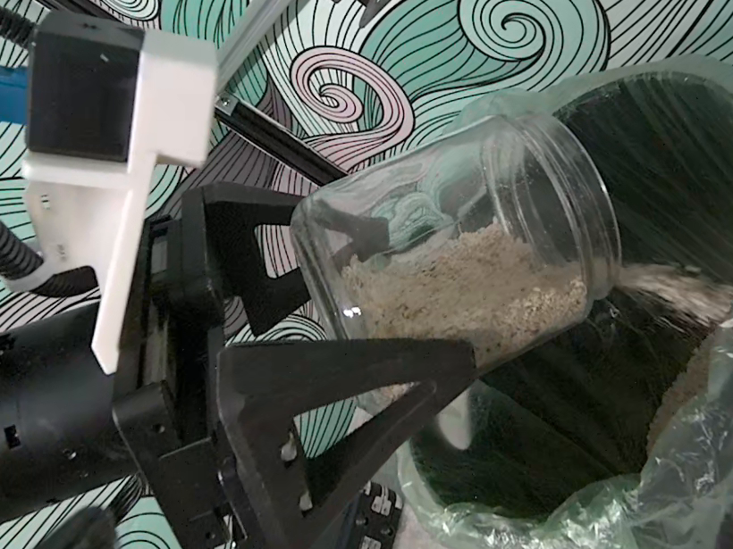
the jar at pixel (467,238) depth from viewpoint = 8.5 inches.
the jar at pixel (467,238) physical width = 4.4 inches.
